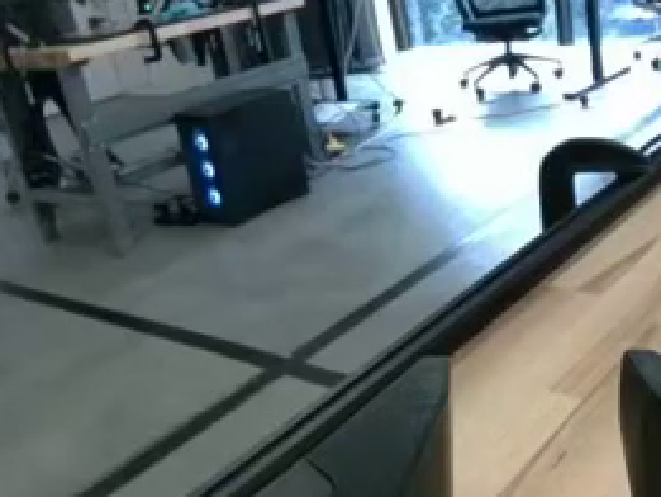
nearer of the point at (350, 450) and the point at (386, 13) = The point at (350, 450).
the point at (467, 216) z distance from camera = 3.12 m.
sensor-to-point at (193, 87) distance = 3.75 m.
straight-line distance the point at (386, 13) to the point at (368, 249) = 3.13 m.
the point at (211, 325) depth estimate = 2.65 m.
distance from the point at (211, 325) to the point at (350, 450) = 2.61 m.
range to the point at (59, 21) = 3.39 m.
